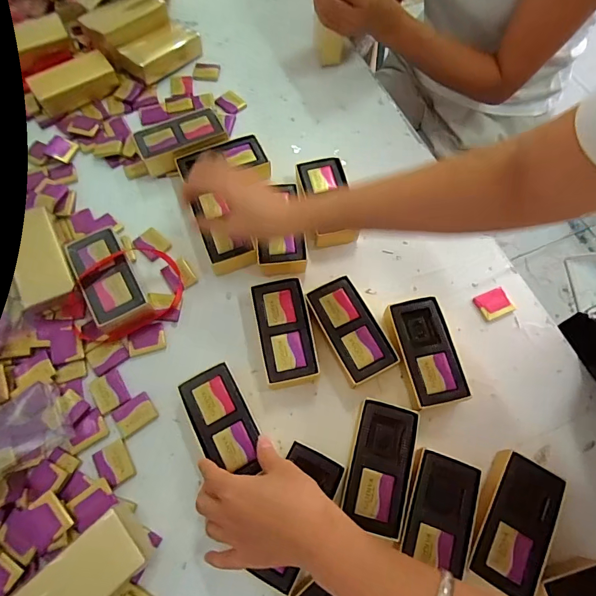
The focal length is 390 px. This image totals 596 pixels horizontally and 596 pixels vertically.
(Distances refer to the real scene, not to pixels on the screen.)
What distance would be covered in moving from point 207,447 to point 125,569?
4.47 inches

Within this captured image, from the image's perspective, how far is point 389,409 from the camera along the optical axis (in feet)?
1.260

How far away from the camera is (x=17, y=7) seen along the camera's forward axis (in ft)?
2.046

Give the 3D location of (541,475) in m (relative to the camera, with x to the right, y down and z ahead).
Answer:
(0.228, 0.167, 0.361)

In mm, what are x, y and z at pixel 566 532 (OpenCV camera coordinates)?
(259, 227, 372)

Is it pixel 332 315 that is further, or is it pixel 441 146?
pixel 441 146

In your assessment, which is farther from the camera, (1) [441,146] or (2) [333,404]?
(1) [441,146]

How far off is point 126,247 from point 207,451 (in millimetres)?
270

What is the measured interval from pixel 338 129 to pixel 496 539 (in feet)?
1.747

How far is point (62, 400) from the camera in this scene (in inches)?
15.72

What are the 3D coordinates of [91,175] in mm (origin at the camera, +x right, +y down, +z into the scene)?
(-284, -169, 531)

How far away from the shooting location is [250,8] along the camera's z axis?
0.679 meters

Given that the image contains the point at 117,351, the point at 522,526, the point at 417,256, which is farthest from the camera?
the point at 417,256

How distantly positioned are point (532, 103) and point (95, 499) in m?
0.890

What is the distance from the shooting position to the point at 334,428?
1.336 ft

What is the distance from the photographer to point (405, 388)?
0.421 metres

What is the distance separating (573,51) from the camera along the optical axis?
634 mm

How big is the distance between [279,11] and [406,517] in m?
0.791

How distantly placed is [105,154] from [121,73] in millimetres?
169

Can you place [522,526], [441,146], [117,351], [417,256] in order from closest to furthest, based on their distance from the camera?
[522,526]
[117,351]
[417,256]
[441,146]

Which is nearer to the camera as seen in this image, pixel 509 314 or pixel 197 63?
pixel 509 314

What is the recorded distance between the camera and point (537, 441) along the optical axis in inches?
15.86

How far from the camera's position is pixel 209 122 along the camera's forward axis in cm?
52.1
